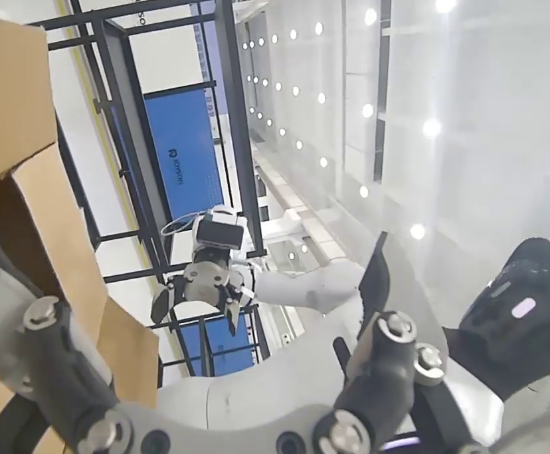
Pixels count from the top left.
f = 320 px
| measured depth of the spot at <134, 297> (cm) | 272.0 |
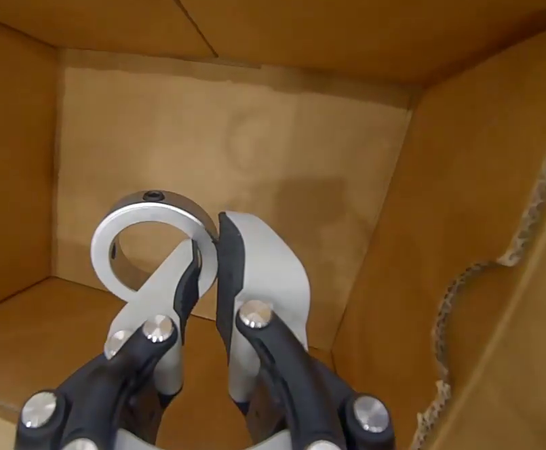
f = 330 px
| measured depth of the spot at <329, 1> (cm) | 13.6 |
